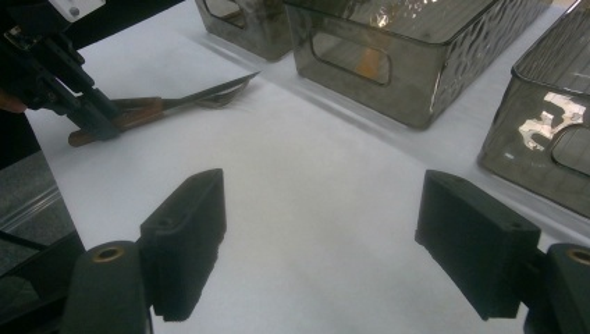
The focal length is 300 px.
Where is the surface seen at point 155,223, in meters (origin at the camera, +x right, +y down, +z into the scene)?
(-0.031, 0.012, 0.067)

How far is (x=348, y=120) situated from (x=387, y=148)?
4.6cm

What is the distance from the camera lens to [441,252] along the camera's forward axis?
0.09 meters

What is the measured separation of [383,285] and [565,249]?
0.12 meters

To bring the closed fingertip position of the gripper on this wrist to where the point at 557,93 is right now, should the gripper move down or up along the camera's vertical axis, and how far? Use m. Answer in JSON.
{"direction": "up", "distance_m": 0.045}

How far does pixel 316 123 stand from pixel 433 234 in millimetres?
191

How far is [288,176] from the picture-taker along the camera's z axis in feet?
0.78

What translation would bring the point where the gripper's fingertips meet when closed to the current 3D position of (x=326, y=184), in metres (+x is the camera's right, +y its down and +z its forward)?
(0.015, 0.004, 0.115)

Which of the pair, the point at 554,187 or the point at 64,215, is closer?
the point at 554,187

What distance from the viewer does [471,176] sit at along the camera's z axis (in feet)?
0.70

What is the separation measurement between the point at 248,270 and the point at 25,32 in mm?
232

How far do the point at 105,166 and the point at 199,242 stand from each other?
0.26 metres

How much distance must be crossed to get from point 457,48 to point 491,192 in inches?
3.91

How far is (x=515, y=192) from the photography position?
0.20m

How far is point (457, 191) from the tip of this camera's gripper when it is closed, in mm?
47

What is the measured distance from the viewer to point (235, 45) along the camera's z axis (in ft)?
1.24

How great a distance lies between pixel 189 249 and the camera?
6.9cm

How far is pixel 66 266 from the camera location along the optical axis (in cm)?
37.2

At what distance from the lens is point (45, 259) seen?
1.299 feet

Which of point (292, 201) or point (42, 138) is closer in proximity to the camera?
point (292, 201)

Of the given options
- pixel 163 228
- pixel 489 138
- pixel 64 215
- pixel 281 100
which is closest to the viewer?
pixel 163 228

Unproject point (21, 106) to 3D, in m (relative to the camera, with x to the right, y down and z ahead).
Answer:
(-0.214, -0.049, 0.236)

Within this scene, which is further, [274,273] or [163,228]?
[274,273]

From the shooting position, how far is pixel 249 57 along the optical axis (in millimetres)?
360

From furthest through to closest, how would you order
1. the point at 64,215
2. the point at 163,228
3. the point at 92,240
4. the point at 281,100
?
the point at 64,215 > the point at 281,100 > the point at 92,240 > the point at 163,228

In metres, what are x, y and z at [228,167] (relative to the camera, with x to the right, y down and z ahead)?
(-0.055, 0.000, 0.255)

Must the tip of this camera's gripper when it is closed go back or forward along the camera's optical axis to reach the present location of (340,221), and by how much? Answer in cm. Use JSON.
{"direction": "forward", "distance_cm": 9.4}
